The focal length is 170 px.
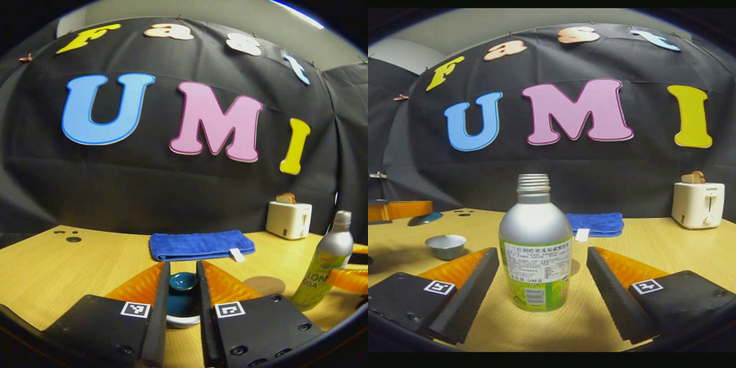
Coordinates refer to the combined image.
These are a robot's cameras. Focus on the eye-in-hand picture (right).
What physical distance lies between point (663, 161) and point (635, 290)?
1.944 ft

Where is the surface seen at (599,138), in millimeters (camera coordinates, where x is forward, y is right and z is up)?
(529, 159, 174)

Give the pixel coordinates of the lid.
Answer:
[425, 219]

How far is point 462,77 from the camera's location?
608 mm

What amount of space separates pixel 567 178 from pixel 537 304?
19.15 inches

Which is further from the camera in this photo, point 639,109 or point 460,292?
point 639,109

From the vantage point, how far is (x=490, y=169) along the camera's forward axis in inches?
25.16

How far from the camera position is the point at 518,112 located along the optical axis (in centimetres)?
56.2

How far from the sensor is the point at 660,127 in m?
0.481

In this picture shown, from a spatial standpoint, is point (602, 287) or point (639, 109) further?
point (639, 109)

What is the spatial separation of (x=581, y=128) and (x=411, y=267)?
0.629 m

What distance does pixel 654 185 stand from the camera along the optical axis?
529 mm

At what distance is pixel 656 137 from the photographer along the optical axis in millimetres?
493

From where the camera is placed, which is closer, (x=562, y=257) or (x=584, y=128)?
(x=562, y=257)

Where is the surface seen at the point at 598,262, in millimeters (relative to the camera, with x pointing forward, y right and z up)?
(111, 36, -67)

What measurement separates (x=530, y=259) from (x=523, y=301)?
0.076 m

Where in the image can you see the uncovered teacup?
(445, 246)

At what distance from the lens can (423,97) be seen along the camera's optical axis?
517 millimetres

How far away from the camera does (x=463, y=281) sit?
7.6 centimetres
